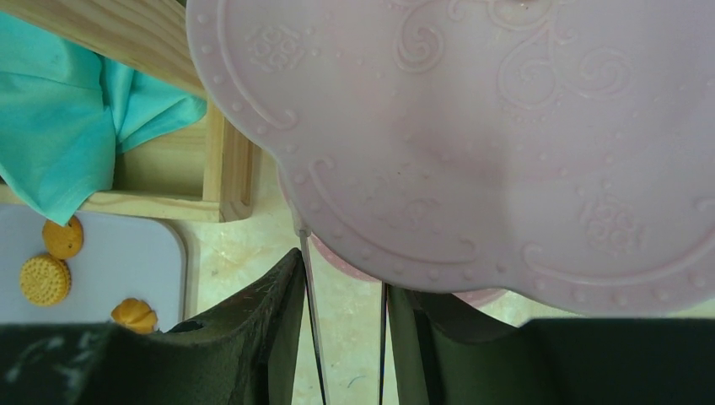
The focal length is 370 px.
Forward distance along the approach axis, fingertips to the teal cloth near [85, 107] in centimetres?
Close to 16.7 centimetres.
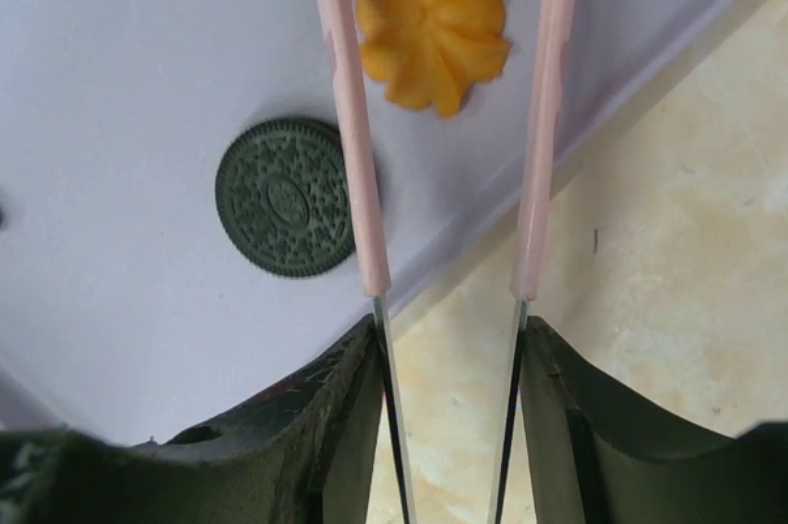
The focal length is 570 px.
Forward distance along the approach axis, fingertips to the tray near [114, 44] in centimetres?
Close to 7.4 centimetres.
